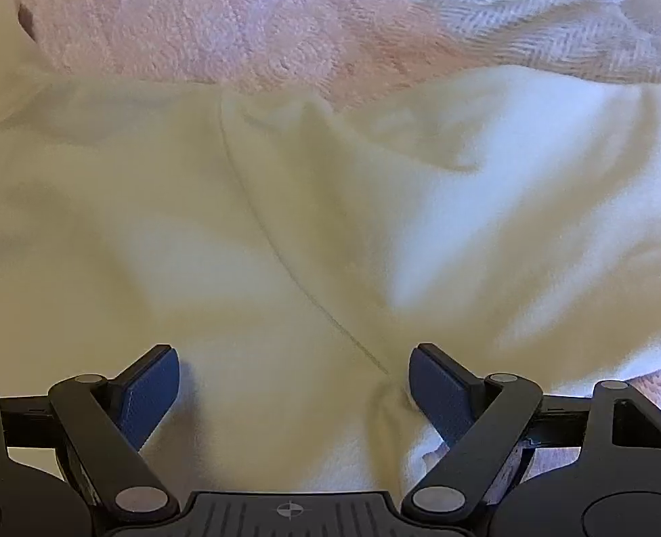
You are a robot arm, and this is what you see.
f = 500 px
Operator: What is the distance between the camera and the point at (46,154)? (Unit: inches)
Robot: around 7.5 inches
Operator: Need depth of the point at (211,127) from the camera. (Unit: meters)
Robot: around 0.198 meters
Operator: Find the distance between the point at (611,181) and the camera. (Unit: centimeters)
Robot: around 18.4 centimeters
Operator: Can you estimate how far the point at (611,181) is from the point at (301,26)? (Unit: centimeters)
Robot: around 16.1 centimeters
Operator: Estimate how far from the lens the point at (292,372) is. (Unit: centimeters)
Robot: around 15.3 centimeters
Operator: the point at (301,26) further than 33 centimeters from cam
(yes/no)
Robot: no
